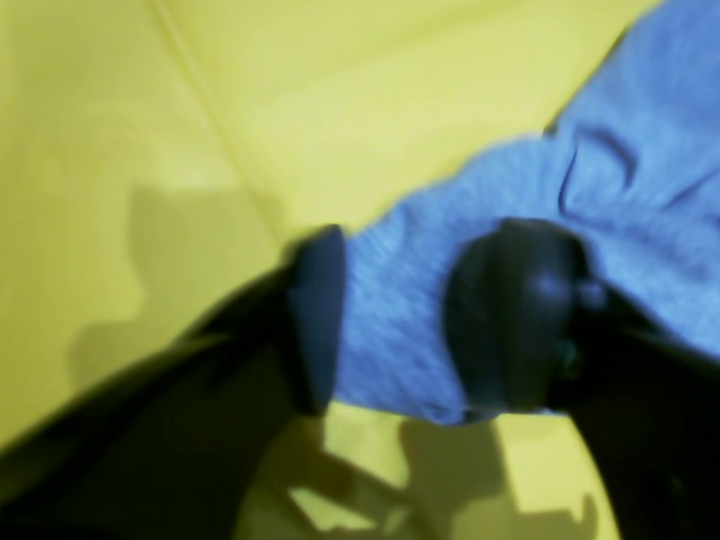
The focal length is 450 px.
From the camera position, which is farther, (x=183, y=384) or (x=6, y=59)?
(x=6, y=59)

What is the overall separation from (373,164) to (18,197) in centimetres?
10.4

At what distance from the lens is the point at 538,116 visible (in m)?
0.17

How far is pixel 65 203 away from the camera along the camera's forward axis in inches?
5.69

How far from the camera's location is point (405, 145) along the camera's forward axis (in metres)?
0.16

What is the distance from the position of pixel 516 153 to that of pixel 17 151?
0.15 metres

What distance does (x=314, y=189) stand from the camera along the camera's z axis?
0.501 feet

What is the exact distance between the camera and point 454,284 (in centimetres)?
11.5

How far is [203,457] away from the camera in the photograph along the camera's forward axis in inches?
2.81

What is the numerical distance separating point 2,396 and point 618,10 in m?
0.26

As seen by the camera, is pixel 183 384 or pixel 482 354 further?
pixel 482 354

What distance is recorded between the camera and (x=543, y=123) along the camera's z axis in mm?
168

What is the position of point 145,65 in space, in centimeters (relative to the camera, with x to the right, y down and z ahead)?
(-6.9, -6.7, 15.9)

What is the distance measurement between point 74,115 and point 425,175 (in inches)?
4.35

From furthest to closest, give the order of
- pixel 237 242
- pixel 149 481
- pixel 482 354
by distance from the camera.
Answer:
1. pixel 237 242
2. pixel 482 354
3. pixel 149 481

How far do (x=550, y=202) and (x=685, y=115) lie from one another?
7.2 cm

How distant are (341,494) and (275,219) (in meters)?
0.09

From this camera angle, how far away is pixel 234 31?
16.6 cm

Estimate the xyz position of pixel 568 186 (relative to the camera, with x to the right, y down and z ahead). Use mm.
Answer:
(65, -26, 132)

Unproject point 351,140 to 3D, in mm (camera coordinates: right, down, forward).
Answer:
(-2, -45, 159)

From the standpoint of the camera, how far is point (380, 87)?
0.543ft

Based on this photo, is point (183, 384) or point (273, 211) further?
point (273, 211)

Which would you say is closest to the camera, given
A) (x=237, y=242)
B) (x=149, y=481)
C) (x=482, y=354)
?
(x=149, y=481)
